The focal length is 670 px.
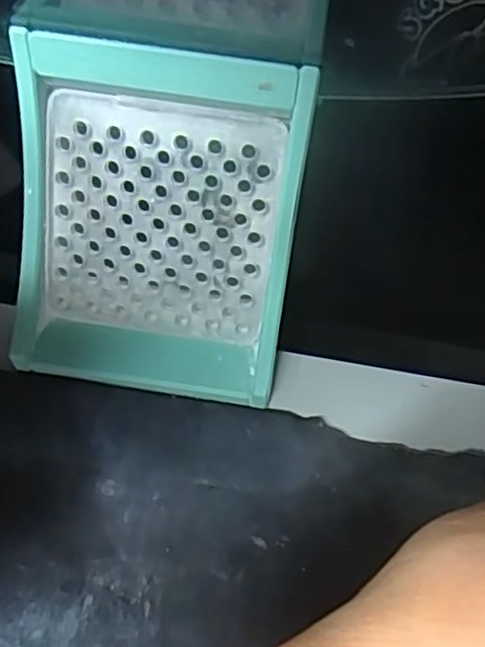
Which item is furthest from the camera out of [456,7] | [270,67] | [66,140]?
[456,7]

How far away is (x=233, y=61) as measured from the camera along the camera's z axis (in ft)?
0.53

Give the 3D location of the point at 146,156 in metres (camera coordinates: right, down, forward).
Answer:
(-0.026, -0.044, 0.180)

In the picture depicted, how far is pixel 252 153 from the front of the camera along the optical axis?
7.00 inches

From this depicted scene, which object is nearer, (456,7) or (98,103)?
(98,103)

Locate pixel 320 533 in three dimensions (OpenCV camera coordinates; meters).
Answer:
(0.021, 0.056, 0.174)

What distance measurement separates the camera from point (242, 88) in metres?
0.16

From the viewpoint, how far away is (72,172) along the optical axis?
0.18 meters

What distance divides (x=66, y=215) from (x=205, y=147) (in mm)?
44

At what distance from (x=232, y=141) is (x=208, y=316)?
49mm

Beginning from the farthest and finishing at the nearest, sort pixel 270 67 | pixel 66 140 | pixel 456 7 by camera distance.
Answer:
pixel 456 7
pixel 66 140
pixel 270 67

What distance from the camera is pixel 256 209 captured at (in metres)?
0.18

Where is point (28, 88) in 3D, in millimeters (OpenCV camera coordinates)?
(-54, -59, 170)

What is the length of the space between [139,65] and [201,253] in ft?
0.17

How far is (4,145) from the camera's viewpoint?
0.39 m

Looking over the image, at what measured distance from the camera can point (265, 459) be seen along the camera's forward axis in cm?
18.4

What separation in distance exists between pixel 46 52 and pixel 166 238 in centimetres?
5.5

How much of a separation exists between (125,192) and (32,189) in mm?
25

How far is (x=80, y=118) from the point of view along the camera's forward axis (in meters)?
0.18

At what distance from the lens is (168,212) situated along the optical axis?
185 mm

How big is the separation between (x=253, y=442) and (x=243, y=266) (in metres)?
0.05

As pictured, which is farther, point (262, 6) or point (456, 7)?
point (456, 7)

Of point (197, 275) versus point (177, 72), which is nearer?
point (177, 72)
